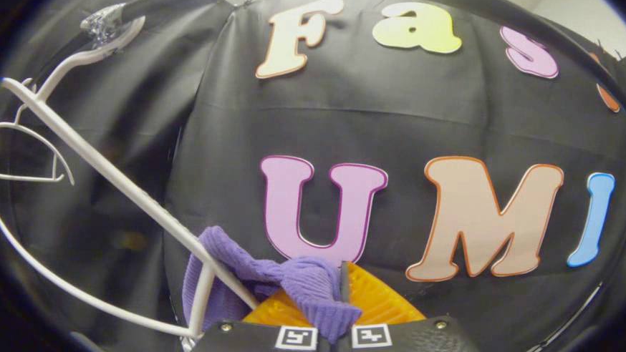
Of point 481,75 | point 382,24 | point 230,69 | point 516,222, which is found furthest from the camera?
point 230,69

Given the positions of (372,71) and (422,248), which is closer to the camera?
(422,248)

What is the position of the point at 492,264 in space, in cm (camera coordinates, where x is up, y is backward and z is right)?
(-21.8, -33.3, 36.8)

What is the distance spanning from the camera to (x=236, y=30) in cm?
68.5

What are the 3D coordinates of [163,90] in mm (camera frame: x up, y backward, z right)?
(284, -536, -461)

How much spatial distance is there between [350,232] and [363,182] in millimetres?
121

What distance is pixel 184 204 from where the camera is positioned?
0.598 meters

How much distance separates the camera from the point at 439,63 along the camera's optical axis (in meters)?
0.413

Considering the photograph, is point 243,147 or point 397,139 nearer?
point 397,139

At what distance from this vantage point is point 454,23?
402mm

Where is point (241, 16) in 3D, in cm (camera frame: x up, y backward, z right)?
(75.9, -70.2, -32.5)

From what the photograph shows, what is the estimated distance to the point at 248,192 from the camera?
0.562 meters

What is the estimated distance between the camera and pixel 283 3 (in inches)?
24.58

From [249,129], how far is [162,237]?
1.597 feet

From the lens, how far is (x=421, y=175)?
39.9cm

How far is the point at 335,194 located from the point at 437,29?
563 mm

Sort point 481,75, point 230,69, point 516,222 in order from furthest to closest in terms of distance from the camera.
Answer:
point 230,69
point 481,75
point 516,222

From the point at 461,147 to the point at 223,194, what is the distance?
582 mm

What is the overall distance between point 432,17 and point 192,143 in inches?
32.39

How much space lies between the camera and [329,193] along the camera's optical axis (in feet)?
1.574

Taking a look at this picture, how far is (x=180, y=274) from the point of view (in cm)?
56.6

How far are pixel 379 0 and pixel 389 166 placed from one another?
2.019ft

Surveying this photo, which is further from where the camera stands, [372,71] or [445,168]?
[372,71]
